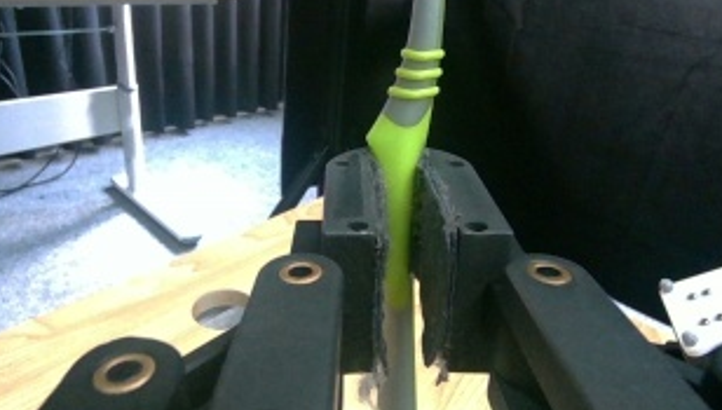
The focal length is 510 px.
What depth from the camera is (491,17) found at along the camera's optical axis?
127.0 centimetres

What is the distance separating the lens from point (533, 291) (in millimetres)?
70

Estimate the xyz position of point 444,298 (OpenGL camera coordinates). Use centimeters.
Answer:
(1.3, -1.5, -8.2)

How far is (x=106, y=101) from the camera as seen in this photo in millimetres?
1557

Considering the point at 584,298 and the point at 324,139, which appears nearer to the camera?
the point at 584,298

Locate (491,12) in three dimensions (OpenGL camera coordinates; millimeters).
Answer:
(328, 486, -1267)

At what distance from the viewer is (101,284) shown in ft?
4.463

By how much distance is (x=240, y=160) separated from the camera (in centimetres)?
214.6

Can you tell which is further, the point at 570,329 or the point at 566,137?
the point at 566,137

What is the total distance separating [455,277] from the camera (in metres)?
0.081

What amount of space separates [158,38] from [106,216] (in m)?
0.858

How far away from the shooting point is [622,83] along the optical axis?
1.109 m

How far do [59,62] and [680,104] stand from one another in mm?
1894

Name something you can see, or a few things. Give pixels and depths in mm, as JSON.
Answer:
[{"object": "green-and-grey toothbrush", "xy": [411, 118], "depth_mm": 101}]

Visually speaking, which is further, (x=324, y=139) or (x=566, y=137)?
(x=324, y=139)

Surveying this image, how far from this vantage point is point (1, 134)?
4.605 feet

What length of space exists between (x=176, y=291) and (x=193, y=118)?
2104mm

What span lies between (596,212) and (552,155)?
0.549 feet
